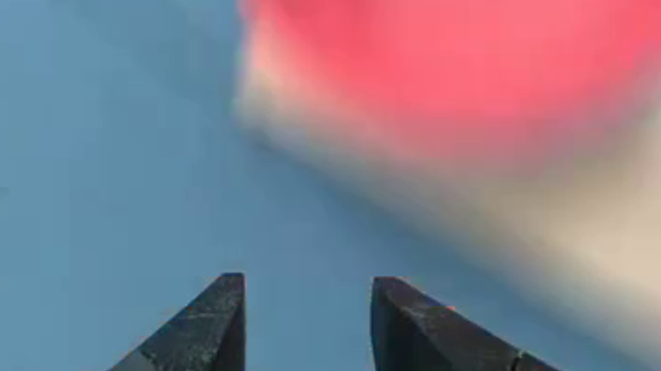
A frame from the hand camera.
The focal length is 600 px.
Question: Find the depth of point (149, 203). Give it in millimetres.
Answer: 392 mm.

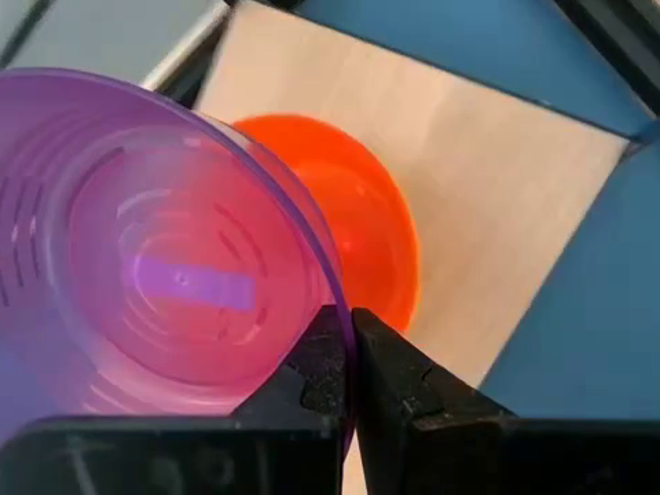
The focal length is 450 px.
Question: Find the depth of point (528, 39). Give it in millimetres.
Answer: 237 mm.

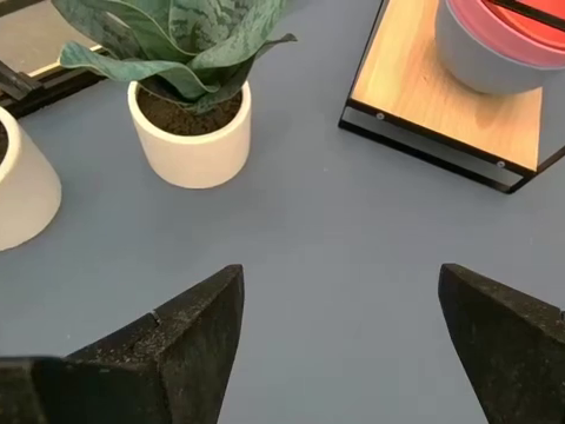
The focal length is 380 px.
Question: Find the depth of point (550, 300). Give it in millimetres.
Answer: 341 mm.

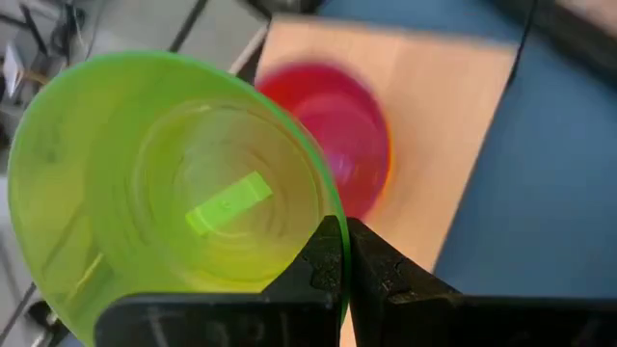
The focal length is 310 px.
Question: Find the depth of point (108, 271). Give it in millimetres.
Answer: 142 mm.

